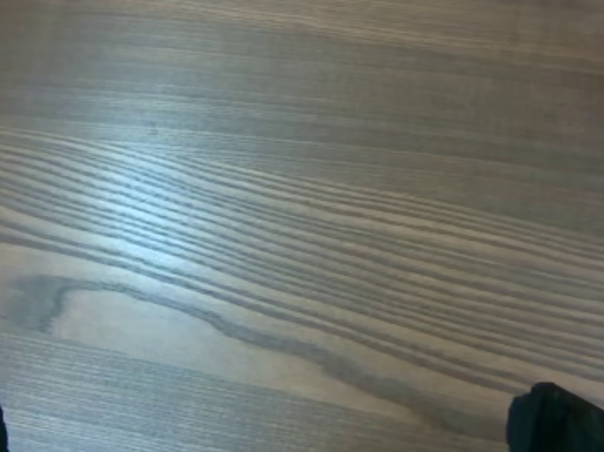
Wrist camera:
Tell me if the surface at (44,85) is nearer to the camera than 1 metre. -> Yes
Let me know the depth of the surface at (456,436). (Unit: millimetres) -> Depth: 351 millimetres.
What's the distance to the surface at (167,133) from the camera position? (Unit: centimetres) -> About 41.4 centimetres.
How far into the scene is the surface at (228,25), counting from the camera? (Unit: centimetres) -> I'd say 43.4 centimetres.
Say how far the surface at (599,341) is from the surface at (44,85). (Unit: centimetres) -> Around 45.3 centimetres.
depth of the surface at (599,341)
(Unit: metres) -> It's about 0.360 metres away.
